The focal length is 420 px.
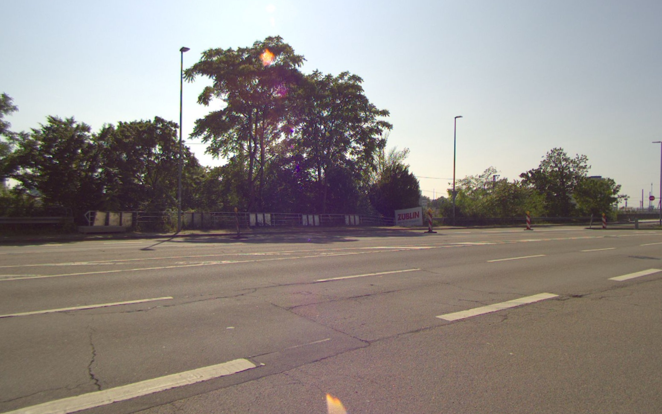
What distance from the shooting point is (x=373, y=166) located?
35863 mm

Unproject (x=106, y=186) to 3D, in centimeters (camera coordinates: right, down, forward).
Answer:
(-1313, -115, 2380)

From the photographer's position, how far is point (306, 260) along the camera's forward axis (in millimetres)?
10364

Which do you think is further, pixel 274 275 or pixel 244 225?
pixel 244 225

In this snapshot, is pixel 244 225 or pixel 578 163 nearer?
pixel 244 225

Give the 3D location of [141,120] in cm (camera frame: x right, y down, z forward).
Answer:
(-1270, -556, 2725)

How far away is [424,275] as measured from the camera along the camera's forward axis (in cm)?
874

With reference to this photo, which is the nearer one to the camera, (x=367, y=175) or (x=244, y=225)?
(x=244, y=225)

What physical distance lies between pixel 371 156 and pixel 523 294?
28.9 metres

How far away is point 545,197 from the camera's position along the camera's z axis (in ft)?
189

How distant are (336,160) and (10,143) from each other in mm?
25726

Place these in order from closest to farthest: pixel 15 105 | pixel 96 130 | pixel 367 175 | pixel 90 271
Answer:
pixel 90 271 < pixel 15 105 < pixel 96 130 < pixel 367 175

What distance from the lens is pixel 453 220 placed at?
41.8m

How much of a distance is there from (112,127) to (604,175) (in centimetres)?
7486

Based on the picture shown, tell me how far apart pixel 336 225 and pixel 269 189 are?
565 centimetres

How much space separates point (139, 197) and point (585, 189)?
56956 mm

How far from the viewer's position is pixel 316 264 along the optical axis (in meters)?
9.78

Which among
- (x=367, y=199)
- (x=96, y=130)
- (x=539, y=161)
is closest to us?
(x=96, y=130)

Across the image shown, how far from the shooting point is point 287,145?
133 feet

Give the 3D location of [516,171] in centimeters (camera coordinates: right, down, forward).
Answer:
(2595, -475, 6091)

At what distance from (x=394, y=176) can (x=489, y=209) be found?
449 inches

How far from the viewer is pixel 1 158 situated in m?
19.9

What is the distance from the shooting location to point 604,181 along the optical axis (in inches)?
2842
